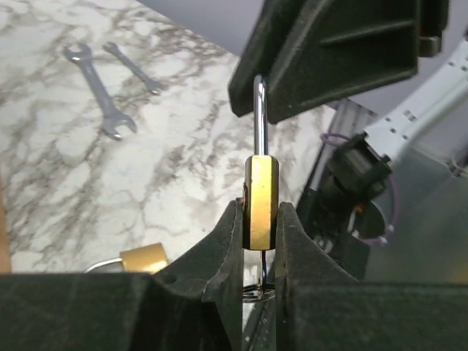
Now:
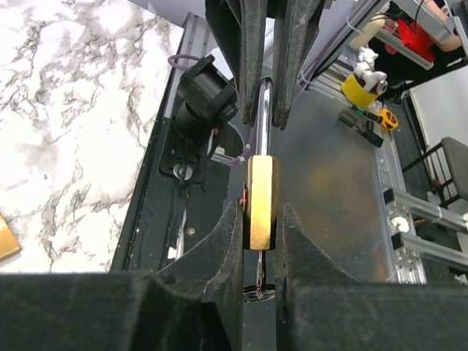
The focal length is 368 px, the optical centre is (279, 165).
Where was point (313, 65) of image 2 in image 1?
[466, 151]
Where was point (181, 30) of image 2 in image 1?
[333, 111]
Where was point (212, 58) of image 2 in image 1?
[364, 134]
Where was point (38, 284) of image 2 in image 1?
on the gripper
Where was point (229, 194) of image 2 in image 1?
[367, 275]
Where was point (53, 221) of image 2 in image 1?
hidden
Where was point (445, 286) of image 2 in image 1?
on the gripper
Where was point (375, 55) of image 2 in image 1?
out of view
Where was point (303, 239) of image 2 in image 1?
on the gripper
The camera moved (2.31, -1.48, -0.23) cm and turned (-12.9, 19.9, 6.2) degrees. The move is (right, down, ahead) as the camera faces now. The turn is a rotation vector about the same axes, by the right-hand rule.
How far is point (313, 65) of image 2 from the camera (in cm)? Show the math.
Match in image 1: (466, 151)
Lens distortion: small
With the camera's turn undone = (466, 151) rotated by (12.9, -19.9, -6.2) degrees = (321, 59)
Parallax in x = 321 - 313 = 8 px, too small to triangulate
Estimated depth: about 85.9 cm
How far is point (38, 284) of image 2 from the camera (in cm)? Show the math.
Match in image 1: it moves with the camera, so can't triangulate
Estimated depth: about 3.4 cm
